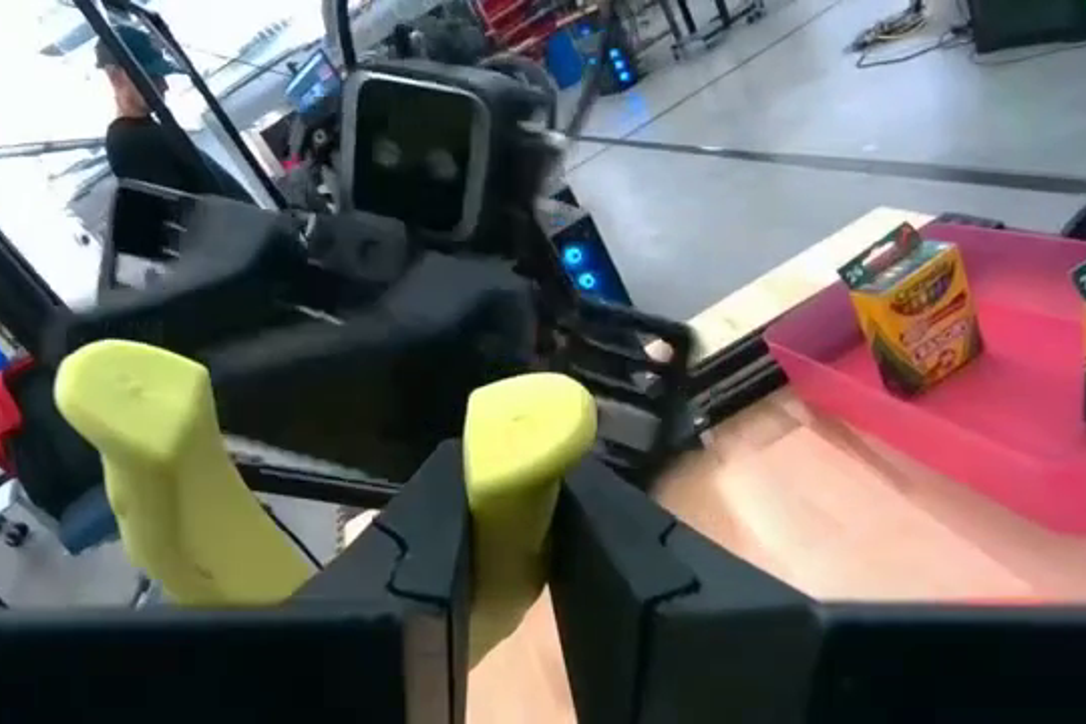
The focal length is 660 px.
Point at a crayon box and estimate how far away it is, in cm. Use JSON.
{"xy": [910, 308], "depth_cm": 47.5}
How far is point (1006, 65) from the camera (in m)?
2.636
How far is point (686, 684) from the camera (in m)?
0.054
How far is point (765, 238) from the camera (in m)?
2.551
